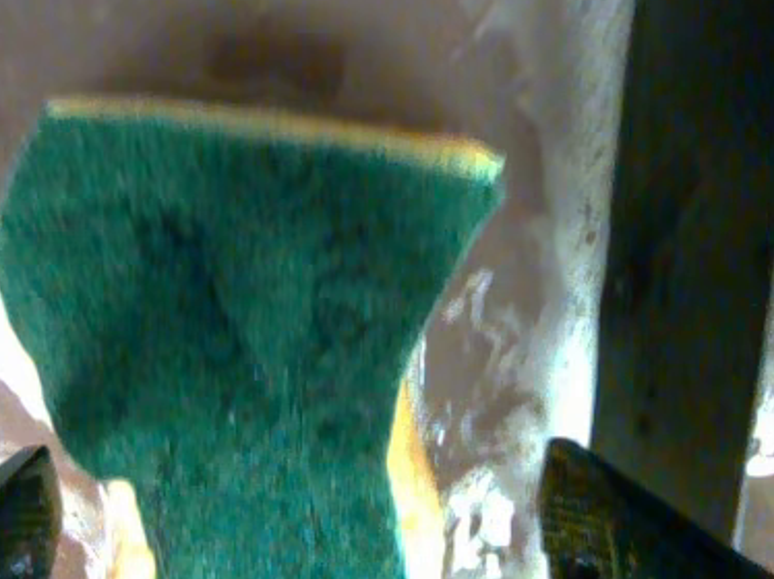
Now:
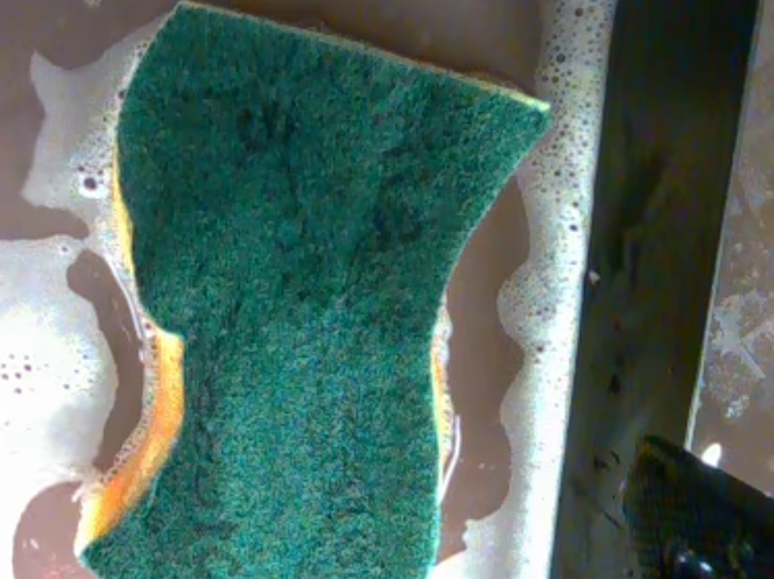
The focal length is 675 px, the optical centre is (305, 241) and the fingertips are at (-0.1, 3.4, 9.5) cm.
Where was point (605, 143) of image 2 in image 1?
[624, 141]
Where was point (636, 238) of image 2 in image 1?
[662, 255]
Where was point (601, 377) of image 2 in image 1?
[627, 418]
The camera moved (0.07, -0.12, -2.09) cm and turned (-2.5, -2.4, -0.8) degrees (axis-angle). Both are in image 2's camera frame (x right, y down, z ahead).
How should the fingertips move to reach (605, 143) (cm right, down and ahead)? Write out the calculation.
In image 1: (624, 141)
Lens distortion: small
Corrected for the turn = (624, 141) rotated by (2.5, 2.4, 0.8) degrees = (663, 113)
Parallax in x = 663 - 605 = 58 px
Pixels from centre = 663 - 305 = 358 px
Depth = (focal length · move right - pixels from centre · move ahead) / parallax = (675 · 0.07 - 358 · (-2.09)) / 58 = (47.25 - (-748.22)) / 58 = 795.47 / 58 = 13.7 cm
Right of the camera = (x - centre x) · depth / focal length = (605 - 305) · 13.7 / 675 = 6.1 cm
Down from the camera = (y - centre y) · depth / focal length = (143 - 241) · 13.7 / 675 = -2.0 cm
Offset = (right, down, depth) - fingertips = (6.1, -2.0, 13.7) - (-0.1, 3.4, 9.5) = (6.2, -5.4, 4.2) cm
Is that point where the fingertips would close? no
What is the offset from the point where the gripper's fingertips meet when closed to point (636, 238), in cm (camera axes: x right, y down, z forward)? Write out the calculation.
In image 1: (662, 255)
Lens distortion: small
Corrected for the turn = (662, 255) rotated by (2.5, 2.4, 0.8) degrees = (699, 231)
Parallax in x = 699 - 636 = 63 px
Pixels from centre = 699 - 305 = 394 px
Depth = (focal length · move right - pixels from centre · move ahead) / parallax = (675 · 0.07 - 394 · (-2.09)) / 63 = (47.25 - (-823.46)) / 63 = 870.71 / 63 = 13.8 cm
Right of the camera = (x - centre x) · depth / focal length = (636 - 305) · 13.8 / 675 = 6.8 cm
Down from the camera = (y - centre y) · depth / focal length = (238 - 241) · 13.8 / 675 = -0.1 cm
Offset = (right, down, depth) - fingertips = (6.8, -0.1, 13.8) - (-0.1, 3.4, 9.5) = (6.9, -3.5, 4.3) cm
Is that point where the fingertips would close? no
